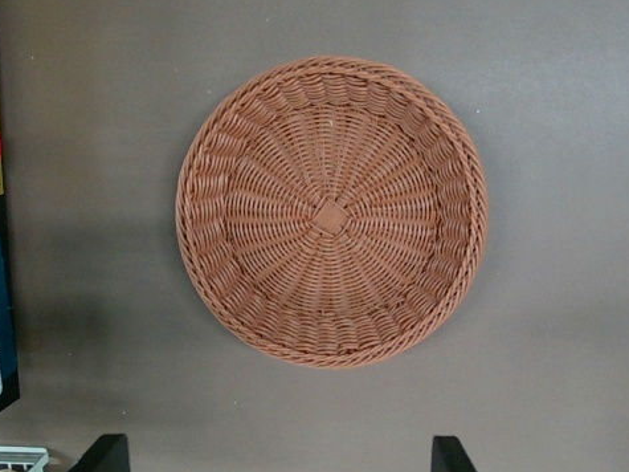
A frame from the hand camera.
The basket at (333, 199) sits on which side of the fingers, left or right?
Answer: Right.
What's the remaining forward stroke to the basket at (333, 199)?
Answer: 14.7 in more.
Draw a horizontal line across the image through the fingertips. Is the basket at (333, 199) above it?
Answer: Yes.
